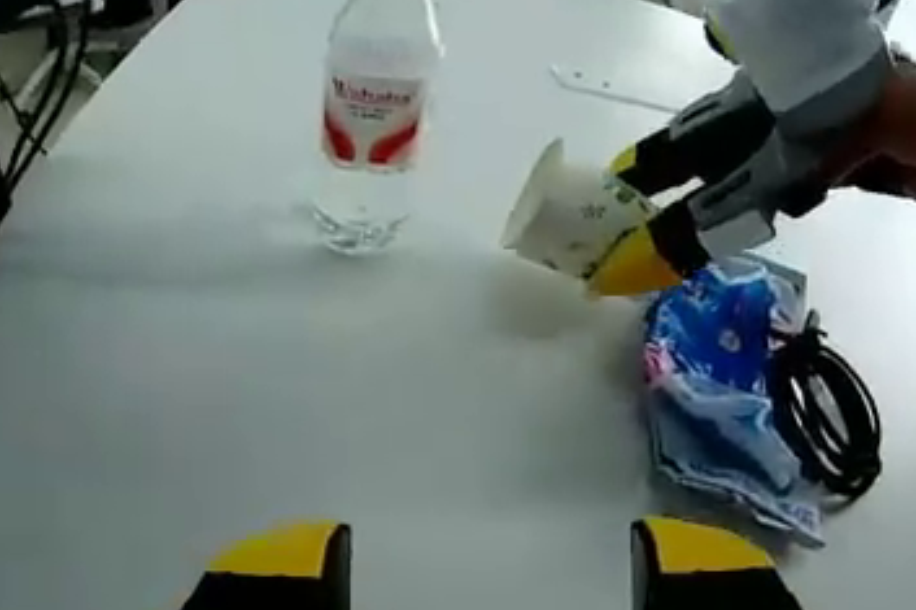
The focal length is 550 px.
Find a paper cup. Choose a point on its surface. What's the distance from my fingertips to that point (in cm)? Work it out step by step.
Where the fingertips would meet: pixel (481, 498), depth ≈ 12.4 cm
Paper cup: pixel (574, 211), depth ≈ 26.4 cm
Ahead = object depth - fingertip depth = 26.4 - 12.4 = 14.0 cm
Right of the fingertips ≈ 4.3 cm
Down from the fingertips ≈ -8.7 cm
Straight-line distance = √(ahead² + right² + down²) = √(14.0² + 4.3² + (-8.7)²) = 17.0 cm
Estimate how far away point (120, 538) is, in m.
0.163
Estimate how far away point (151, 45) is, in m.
0.431
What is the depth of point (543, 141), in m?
0.446
